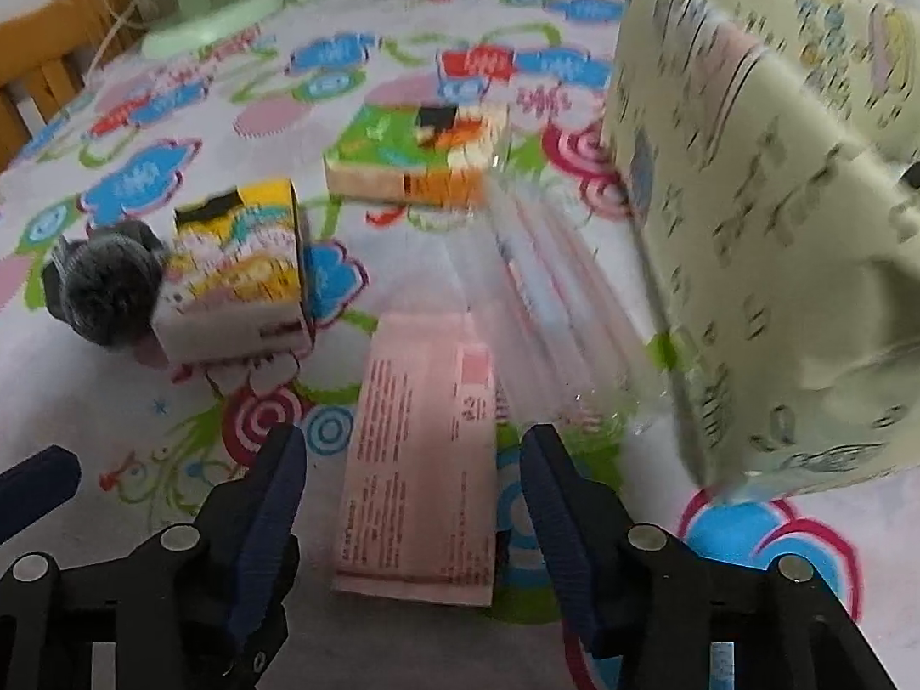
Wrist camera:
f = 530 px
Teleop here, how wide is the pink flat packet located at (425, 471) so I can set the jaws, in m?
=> Approx. 0.040 m
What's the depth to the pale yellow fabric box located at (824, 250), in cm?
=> Approx. 6.3 cm
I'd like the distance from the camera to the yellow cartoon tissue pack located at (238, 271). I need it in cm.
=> Approx. 17.0 cm
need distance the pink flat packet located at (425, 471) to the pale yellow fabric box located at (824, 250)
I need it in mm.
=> Approx. 106 mm
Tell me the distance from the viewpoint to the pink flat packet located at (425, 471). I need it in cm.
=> Approx. 13.2 cm
